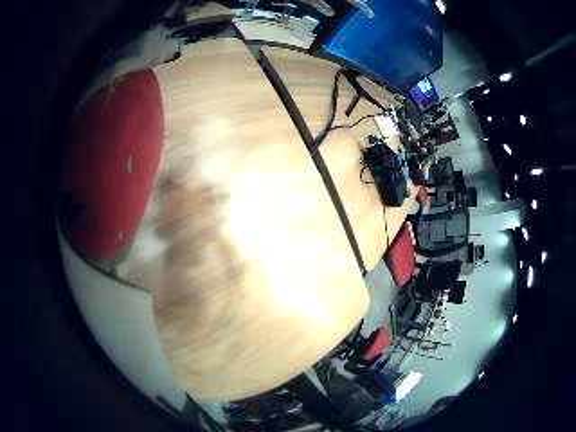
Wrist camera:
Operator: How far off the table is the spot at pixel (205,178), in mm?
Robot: 0
